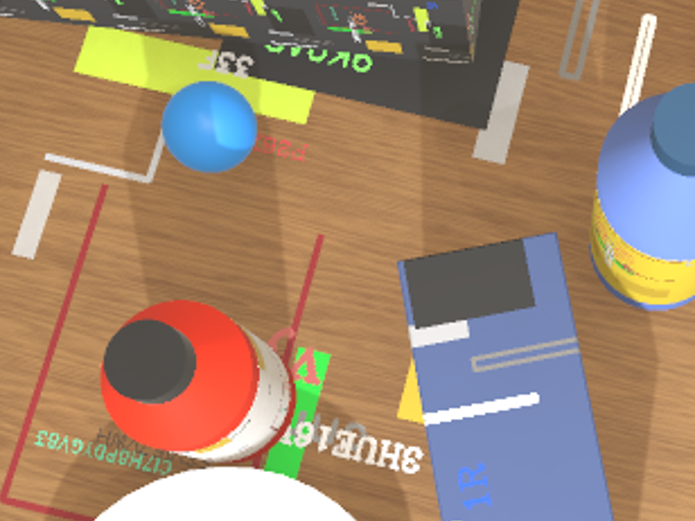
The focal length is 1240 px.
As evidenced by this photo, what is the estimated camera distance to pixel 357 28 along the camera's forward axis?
59.1 cm

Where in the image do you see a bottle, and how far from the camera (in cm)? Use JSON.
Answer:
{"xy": [673, 195], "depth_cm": 43.4}

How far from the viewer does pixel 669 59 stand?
0.60 meters

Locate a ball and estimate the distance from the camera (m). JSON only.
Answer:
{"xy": [208, 127], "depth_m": 0.582}

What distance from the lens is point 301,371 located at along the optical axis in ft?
1.94

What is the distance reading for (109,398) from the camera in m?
0.51

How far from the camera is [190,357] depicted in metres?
0.48

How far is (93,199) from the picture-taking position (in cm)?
62.7

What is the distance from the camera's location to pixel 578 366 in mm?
468
